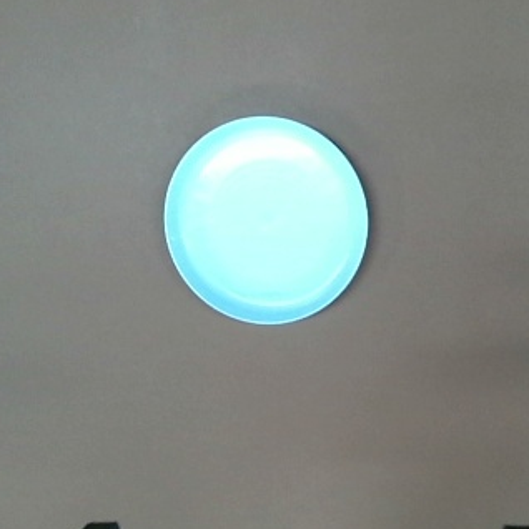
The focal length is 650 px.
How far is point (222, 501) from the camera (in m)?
0.662
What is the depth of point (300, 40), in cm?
56.1
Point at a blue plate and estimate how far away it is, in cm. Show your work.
Position in the image: (266, 210)
Opposite edges: (266, 117), (266, 323)
Span in pixels = 323 - 117 = 206 px
Physical span ~ 18.5 cm
Depth = focal length * physical span / span in pixels = 650 * 18.5 / 206 = 58.4 cm
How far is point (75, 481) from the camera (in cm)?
66.9
